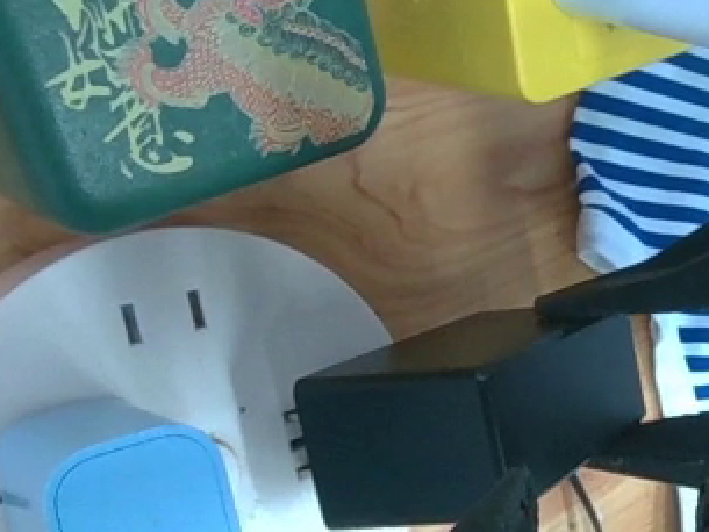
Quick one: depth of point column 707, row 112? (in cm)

The picture puts point column 707, row 112 at a depth of 30.5 cm.

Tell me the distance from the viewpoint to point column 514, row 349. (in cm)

From where the picture was taken, point column 514, row 349 is about 19.5 cm away.

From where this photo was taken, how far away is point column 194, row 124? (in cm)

The scene depth at point column 194, row 124 is 15.5 cm.

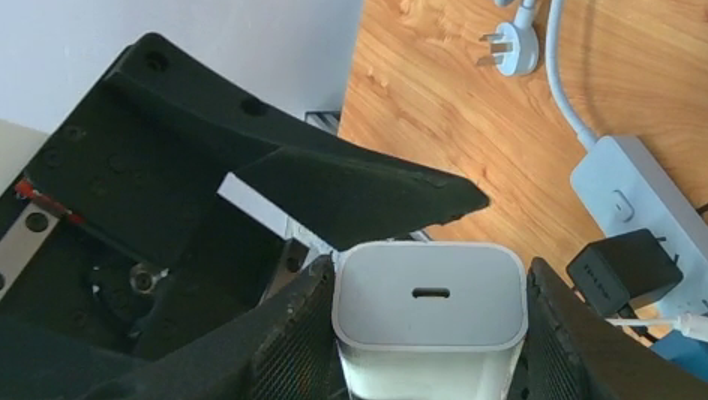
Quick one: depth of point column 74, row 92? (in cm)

The picture puts point column 74, row 92 at a depth of 60.8 cm.

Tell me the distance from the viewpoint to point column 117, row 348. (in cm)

From where the picture was taken, point column 117, row 348 is about 20.8 cm away.

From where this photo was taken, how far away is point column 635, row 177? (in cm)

The scene depth at point column 635, row 177 is 33.4 cm.

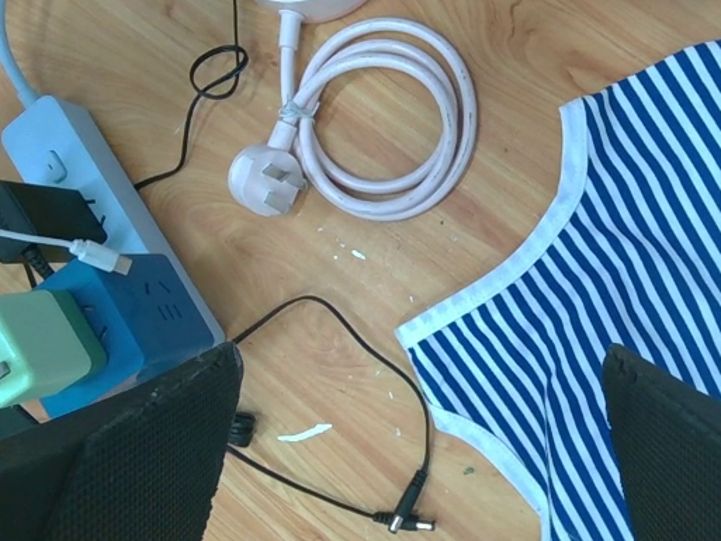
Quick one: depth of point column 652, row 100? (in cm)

The picture puts point column 652, row 100 at a depth of 28.4 cm.

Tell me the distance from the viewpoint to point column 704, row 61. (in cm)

From where the picture was taken, point column 704, row 61 is about 26.8 cm away.

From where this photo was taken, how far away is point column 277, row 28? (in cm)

The scene depth at point column 277, row 28 is 35.3 cm.

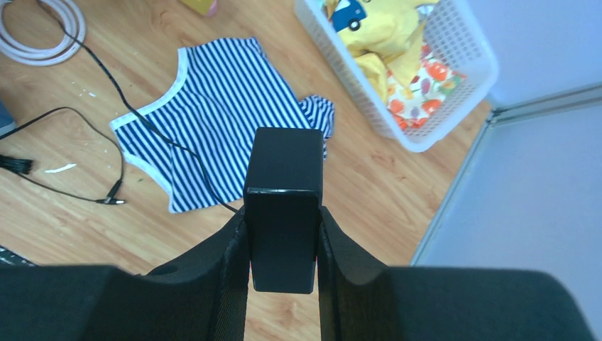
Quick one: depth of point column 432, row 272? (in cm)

The picture puts point column 432, row 272 at a depth of 3.3 cm.

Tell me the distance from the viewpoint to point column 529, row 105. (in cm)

From where the picture was taken, point column 529, row 105 is about 64.2 cm away.

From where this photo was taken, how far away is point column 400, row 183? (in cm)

The scene depth at point column 400, row 183 is 58.0 cm.

